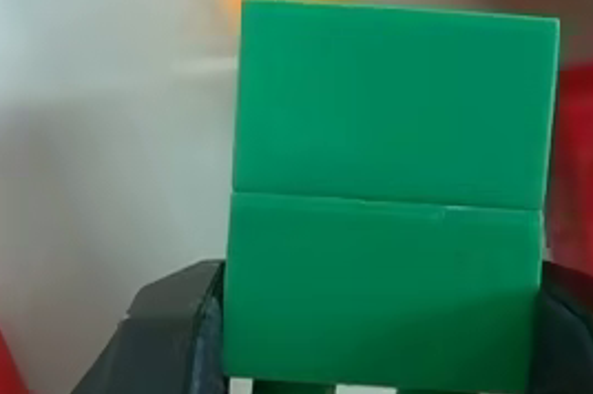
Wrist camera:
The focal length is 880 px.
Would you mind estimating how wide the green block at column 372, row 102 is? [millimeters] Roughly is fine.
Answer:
20 mm
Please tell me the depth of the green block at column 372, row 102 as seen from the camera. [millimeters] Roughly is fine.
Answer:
90 mm
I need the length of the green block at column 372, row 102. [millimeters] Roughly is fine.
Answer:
33 mm
